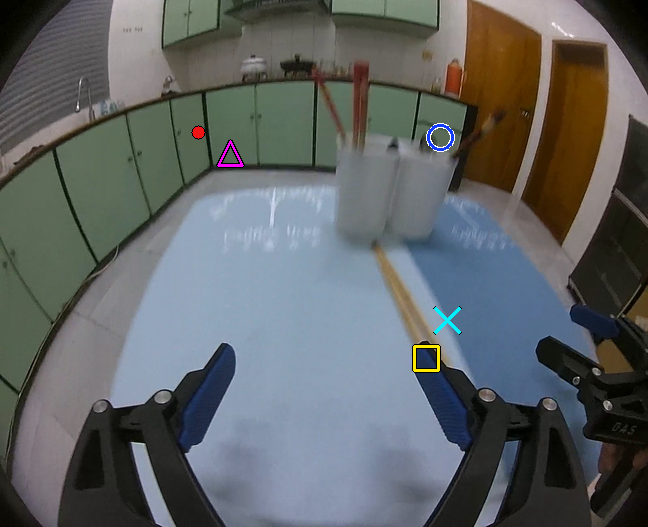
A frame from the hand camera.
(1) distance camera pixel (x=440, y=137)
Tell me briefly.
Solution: The camera is separated from pixel (x=440, y=137) by 1.501 m.
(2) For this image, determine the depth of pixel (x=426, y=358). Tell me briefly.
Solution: Pixel (x=426, y=358) has a depth from the camera of 0.096 m.
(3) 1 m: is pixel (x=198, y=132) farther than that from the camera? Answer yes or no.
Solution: Yes
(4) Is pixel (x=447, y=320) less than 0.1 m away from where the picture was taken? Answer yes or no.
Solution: No
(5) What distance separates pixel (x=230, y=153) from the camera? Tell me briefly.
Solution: The depth of pixel (x=230, y=153) is 1.842 m.
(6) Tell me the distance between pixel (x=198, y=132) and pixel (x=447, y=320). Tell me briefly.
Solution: Straight-line distance, pixel (x=198, y=132) to pixel (x=447, y=320): 2.152 m.
